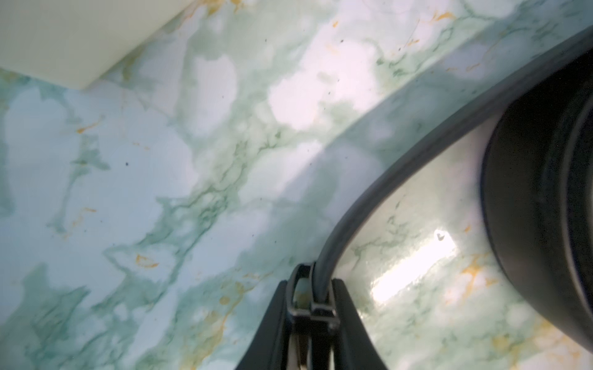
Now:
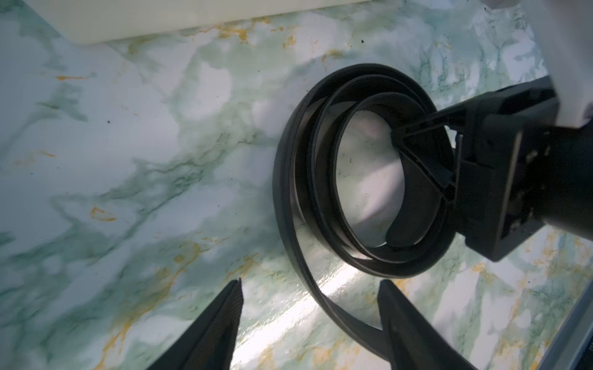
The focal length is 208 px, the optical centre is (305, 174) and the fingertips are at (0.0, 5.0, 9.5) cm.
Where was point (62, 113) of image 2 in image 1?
[90, 167]
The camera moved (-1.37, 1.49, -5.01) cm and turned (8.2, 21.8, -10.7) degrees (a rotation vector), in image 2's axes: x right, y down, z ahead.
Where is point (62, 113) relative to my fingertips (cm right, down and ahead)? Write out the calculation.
In image 1: (90, 167)
Lens distortion: small
With the camera's turn undone = (90, 167) rotated by (-8.2, -21.8, 10.7) degrees = (-187, 120)
Parallax in x = -187 − 62 = -249 px
Pixels from centre = -187 − 305 = -492 px
Depth = (focal length × move right − pixels from centre × move ahead) ÷ parallax = (208 × (-1.37) − (-492) × (-5.01)) ÷ (-249) = (-284.96 − 2464.92) ÷ (-249) = -2749.88 ÷ (-249) = 11.0 cm
Right of the camera ≈ -12.9 cm
Down from the camera ≈ -3.0 cm
Offset = (right, down, depth) − fingertips = (-12.9, -3.0, 11.0) − (0.0, 5.0, 9.5) = (-12.9, -8.0, 1.5) cm
Is that point where the fingertips would close? no
